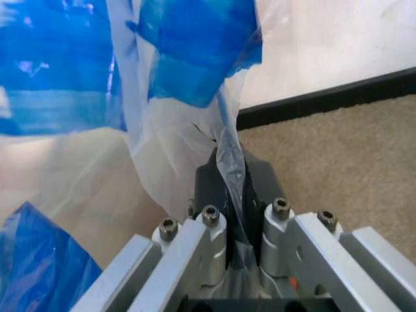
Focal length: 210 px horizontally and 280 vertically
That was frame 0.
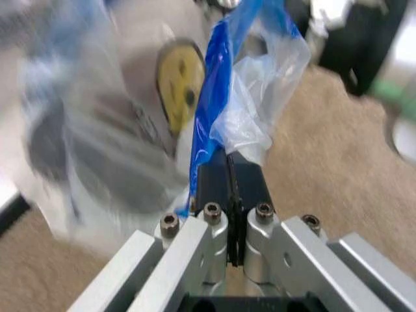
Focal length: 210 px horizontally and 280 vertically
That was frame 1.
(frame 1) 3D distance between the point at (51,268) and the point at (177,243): 21.7 in
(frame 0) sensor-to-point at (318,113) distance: 19.1 in
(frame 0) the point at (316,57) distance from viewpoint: 15.9 in
